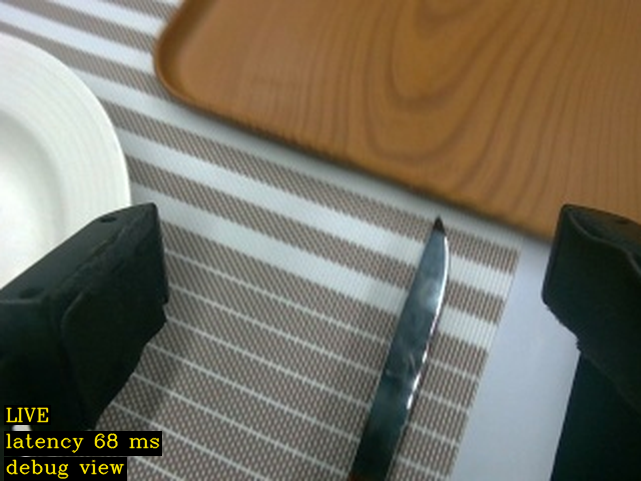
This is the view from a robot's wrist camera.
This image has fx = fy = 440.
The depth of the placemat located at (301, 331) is 172 millimeters.
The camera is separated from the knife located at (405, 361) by 164 millimeters.
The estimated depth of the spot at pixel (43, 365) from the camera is 63 millimeters.
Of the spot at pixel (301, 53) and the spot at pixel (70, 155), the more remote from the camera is the spot at pixel (301, 53).
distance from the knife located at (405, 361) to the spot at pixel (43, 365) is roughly 127 millimeters
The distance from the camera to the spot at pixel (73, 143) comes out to 171 millimeters.
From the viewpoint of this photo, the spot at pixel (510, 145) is 196 millimeters away.
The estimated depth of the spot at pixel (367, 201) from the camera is 191 millimeters.
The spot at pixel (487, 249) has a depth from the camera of 182 millimeters.
